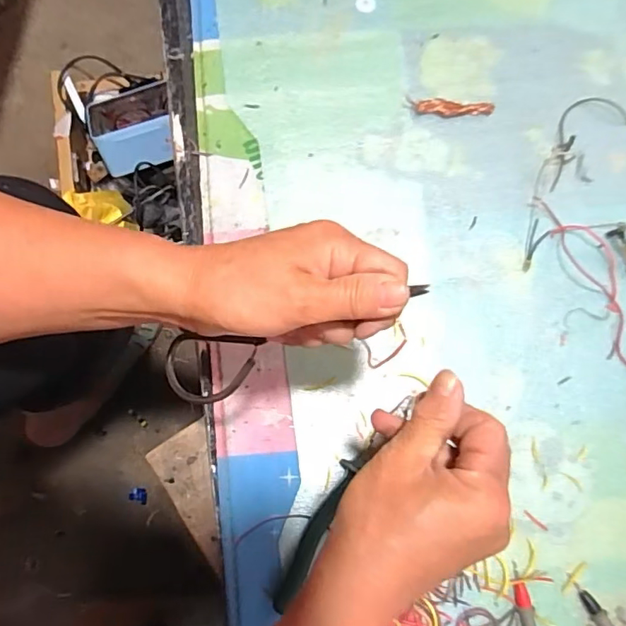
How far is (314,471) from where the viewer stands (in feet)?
1.40

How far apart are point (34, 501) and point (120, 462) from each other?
124 millimetres

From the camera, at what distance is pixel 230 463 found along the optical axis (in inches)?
17.07

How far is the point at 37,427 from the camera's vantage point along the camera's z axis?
0.66m

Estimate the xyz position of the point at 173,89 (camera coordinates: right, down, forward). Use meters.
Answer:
(-0.140, -0.223, 0.544)

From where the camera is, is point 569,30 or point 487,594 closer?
point 487,594

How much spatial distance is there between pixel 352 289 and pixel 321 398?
0.671ft

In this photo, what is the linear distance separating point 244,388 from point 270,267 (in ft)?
0.72

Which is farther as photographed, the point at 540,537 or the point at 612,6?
the point at 612,6

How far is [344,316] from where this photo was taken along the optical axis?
10.40 inches

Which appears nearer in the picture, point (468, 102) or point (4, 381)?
point (4, 381)

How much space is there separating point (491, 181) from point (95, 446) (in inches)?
23.73

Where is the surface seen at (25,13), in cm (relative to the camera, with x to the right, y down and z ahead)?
(-47.2, -48.9, 90.2)

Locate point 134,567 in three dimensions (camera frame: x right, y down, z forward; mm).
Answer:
(-235, 336, 660)

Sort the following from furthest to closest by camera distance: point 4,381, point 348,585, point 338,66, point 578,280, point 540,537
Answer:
point 338,66 → point 578,280 → point 540,537 → point 4,381 → point 348,585

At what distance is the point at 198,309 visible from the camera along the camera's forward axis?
262 mm

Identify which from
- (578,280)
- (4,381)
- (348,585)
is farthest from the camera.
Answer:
(578,280)

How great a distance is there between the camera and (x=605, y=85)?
528 mm

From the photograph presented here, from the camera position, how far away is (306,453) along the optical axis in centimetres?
43.2

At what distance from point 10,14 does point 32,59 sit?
0.10 meters

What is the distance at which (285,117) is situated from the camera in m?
0.52

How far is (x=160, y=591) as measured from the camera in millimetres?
640

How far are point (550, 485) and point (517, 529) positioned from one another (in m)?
0.05
